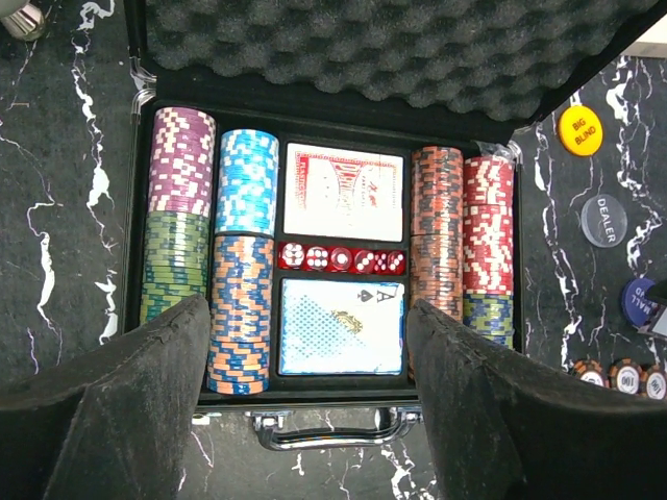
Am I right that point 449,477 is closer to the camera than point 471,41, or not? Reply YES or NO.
YES
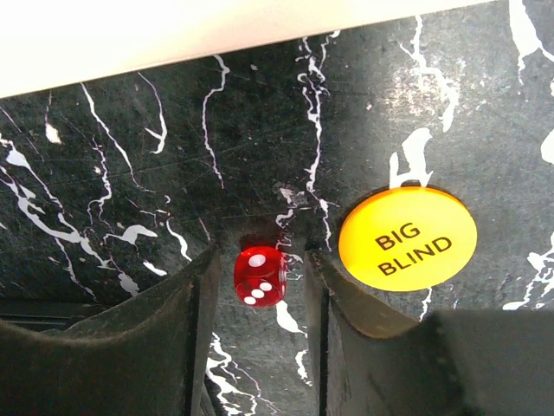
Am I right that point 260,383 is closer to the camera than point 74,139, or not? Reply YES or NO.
NO
